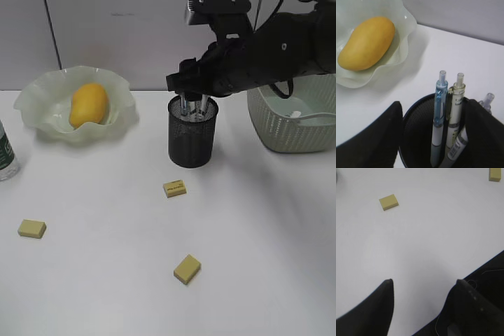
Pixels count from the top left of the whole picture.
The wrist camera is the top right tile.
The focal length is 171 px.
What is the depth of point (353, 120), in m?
0.261
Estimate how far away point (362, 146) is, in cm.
6.9
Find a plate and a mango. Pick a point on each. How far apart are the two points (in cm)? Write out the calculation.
Plate: pixel (405, 33), depth ≈ 30.6 cm
Mango: pixel (366, 43), depth ≈ 27.8 cm
Offset in the image plane ≈ 6.3 cm
Depth offset = 30.6 - 27.8 = 2.8 cm
Straight-line distance = sqrt(offset in the image plane^2 + depth offset^2) = sqrt(6.3^2 + 2.8^2) = 6.9 cm
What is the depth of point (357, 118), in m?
0.262
